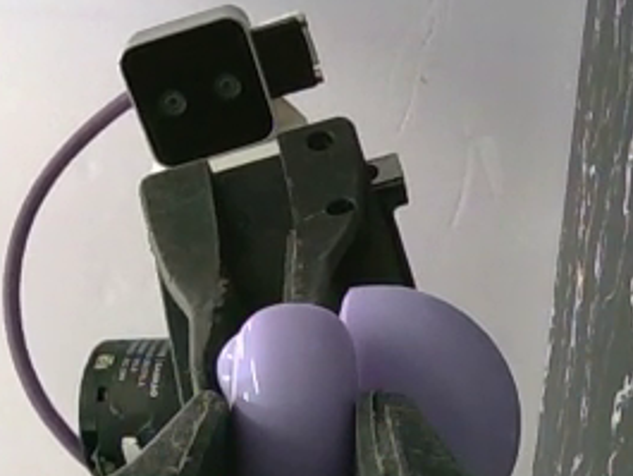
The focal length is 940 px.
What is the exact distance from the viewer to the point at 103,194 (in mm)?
825

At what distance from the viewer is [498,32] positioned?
79.1 centimetres

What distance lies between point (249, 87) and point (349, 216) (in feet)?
0.250

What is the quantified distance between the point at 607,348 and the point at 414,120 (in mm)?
295

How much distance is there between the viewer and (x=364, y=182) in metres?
0.258

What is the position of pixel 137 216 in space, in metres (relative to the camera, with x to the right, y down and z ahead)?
(-0.155, -0.018, 0.825)

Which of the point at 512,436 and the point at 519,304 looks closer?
the point at 512,436

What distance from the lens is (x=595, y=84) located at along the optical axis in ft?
2.287

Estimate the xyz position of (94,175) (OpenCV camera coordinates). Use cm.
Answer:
(-19.1, -5.3, 82.4)

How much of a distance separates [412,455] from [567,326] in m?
0.632

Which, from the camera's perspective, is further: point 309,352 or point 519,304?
point 519,304

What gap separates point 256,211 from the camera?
0.905 feet

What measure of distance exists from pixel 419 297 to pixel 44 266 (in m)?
0.718

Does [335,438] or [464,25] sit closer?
[335,438]

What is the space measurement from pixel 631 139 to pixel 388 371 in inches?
18.48

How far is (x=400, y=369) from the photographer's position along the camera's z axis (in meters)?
0.150

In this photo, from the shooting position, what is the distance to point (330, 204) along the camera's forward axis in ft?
0.824

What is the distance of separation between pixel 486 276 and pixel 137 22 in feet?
1.201

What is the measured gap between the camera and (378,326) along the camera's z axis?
0.154m

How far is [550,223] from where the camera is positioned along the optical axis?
2.638ft

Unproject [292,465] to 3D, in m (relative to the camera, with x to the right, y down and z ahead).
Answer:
(-0.003, 0.033, 0.136)
